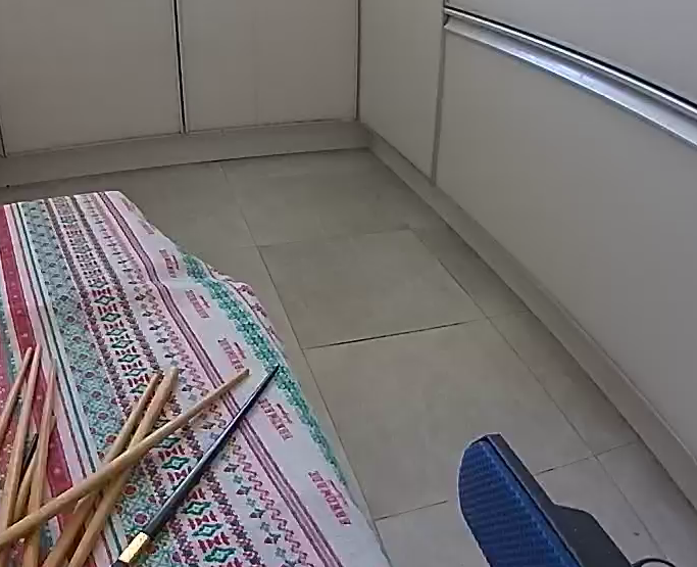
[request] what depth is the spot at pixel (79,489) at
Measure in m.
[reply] 0.304 m
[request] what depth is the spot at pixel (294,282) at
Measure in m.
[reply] 1.017 m
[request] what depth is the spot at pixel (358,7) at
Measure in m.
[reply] 1.308 m
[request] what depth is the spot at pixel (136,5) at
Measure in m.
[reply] 1.143 m
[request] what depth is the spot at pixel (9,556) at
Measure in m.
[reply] 0.268 m
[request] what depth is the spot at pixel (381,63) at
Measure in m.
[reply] 1.275 m
